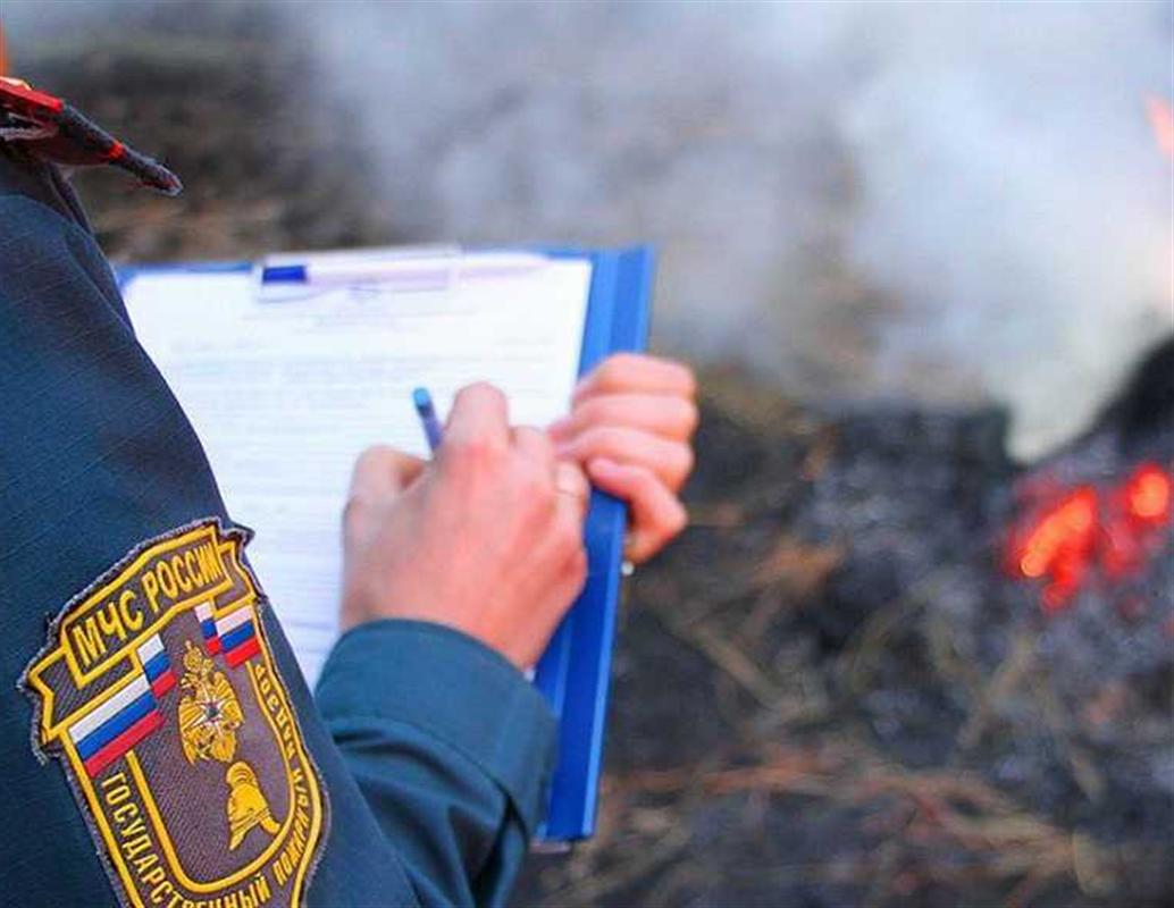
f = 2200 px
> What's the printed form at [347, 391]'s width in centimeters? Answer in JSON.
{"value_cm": 18.2}
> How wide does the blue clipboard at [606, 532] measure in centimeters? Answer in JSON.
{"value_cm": 23.0}
